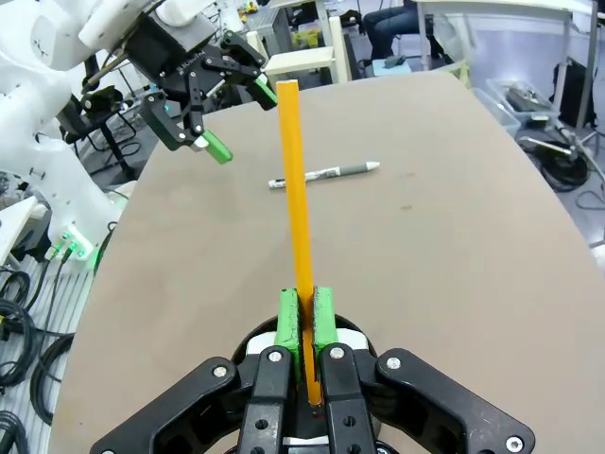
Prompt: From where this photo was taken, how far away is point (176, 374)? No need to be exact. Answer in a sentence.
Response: Measured from the camera, point (176, 374) is 0.28 meters away.

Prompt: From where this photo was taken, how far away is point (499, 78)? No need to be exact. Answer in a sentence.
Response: Measured from the camera, point (499, 78) is 2.24 meters away.

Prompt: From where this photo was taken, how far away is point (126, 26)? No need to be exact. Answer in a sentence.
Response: Measured from the camera, point (126, 26) is 0.23 meters away.

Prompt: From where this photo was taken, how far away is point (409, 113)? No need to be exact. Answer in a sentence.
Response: Measured from the camera, point (409, 113) is 0.49 meters away.

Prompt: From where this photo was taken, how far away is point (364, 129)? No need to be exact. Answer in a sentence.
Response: Measured from the camera, point (364, 129) is 0.48 meters away.

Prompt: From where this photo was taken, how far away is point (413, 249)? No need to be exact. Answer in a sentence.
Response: Measured from the camera, point (413, 249) is 0.32 meters away.

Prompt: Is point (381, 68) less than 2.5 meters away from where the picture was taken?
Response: Yes

